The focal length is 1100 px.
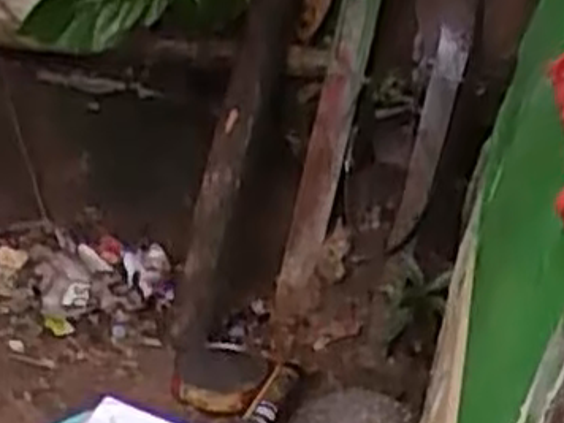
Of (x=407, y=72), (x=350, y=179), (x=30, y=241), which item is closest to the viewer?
(x=407, y=72)

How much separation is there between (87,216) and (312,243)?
0.55 meters

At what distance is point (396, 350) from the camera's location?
212.8 cm

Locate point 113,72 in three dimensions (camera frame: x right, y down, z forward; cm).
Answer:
(-36.5, -30.2, 237.7)

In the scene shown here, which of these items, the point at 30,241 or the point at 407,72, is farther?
the point at 30,241

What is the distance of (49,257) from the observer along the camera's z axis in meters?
2.36

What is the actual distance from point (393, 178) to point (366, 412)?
489 millimetres

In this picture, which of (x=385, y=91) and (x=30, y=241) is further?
(x=30, y=241)

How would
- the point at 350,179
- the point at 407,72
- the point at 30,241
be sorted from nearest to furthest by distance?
1. the point at 407,72
2. the point at 350,179
3. the point at 30,241

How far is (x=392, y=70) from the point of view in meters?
2.04

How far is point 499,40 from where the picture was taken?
1930 mm

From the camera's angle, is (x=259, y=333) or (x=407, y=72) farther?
(x=259, y=333)

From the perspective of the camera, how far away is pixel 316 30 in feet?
7.13

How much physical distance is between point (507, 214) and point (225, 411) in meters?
0.84

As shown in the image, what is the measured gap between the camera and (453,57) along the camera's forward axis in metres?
1.90

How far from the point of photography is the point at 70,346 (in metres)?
2.19

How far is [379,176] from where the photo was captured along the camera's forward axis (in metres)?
2.21

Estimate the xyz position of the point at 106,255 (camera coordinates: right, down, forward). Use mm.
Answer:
(-387, 97, 2407)

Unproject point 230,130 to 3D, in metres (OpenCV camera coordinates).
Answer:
(-0.106, -0.164, 2.253)

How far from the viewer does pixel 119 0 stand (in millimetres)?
1798

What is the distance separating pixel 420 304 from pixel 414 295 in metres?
0.02

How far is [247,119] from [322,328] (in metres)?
0.46

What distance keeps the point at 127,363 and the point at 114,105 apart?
0.67m
